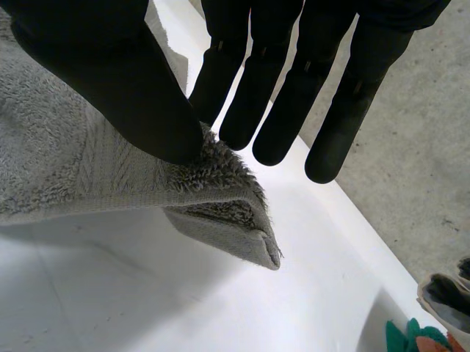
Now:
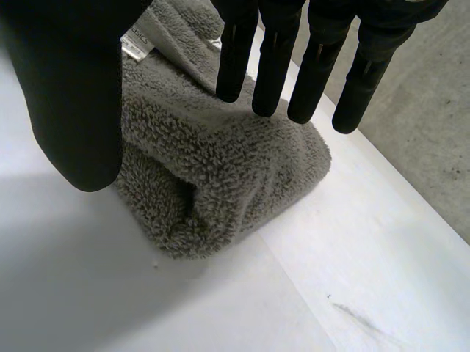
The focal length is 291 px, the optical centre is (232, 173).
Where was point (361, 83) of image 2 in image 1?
moved
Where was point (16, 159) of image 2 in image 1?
out of view
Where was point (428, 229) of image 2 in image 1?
[313, 195]
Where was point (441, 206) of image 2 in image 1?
[343, 179]
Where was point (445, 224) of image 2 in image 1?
[343, 195]
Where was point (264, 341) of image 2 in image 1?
out of view
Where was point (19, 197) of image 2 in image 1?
out of view
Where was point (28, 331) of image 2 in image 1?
out of view
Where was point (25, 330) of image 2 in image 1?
out of view
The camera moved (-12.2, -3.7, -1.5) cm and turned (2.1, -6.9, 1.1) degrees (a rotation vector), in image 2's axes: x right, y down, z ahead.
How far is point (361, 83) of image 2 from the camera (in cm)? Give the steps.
In image 1: it moved, so can't triangulate
Depth ≈ 12.5 cm
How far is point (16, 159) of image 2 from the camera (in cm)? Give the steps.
In image 1: out of view, so can't triangulate
Depth ≈ 11.9 cm
